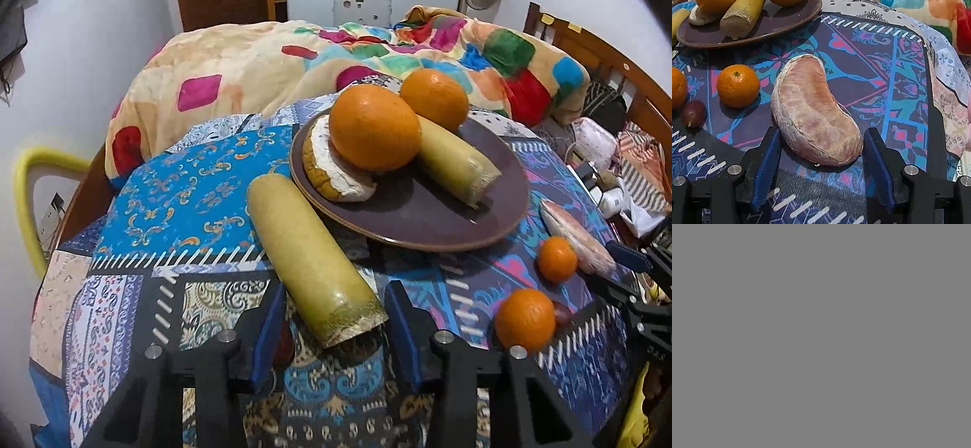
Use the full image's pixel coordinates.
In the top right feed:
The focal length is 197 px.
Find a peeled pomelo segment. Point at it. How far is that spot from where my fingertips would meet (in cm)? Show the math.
Where the fingertips would meet: pixel (822, 139), depth ~ 12.9 cm
Peeled pomelo segment: pixel (816, 111), depth ~ 11.3 cm
Ahead = object depth - fingertip depth = 11.3 - 12.9 = -1.6 cm
Right of the fingertips ~ -0.4 cm
Down from the fingertips ~ -2.1 cm
Distance = sqrt(ahead**2 + right**2 + down**2) = sqrt((-1.6)**2 + (-0.4)**2 + (-2.1)**2) = 2.7 cm
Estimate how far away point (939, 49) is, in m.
0.379
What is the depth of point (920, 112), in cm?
13.7
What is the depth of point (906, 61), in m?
0.177
